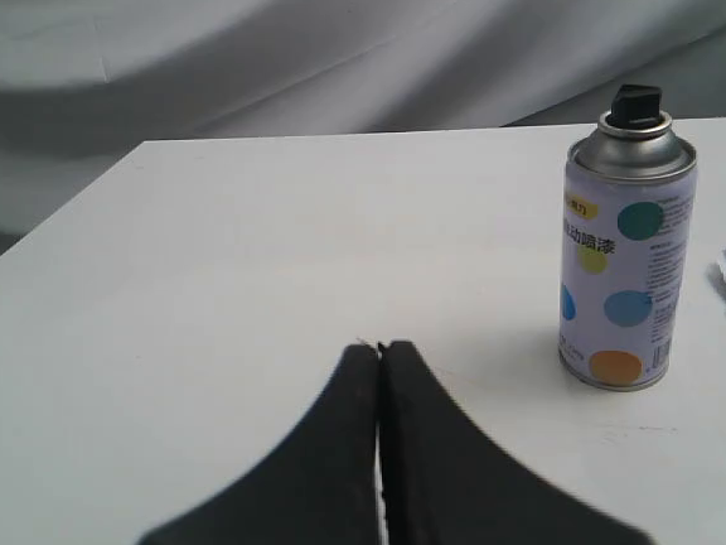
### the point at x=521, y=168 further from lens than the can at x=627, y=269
Yep

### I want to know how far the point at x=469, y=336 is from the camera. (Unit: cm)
About 39.9 centimeters.

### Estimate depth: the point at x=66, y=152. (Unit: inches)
Somewhere near 44.9 inches.

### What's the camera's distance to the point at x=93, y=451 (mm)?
Somewhere near 367 millimeters.

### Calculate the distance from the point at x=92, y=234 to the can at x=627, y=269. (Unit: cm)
It comes to 48.6 centimeters.

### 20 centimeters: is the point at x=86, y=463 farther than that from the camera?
Yep

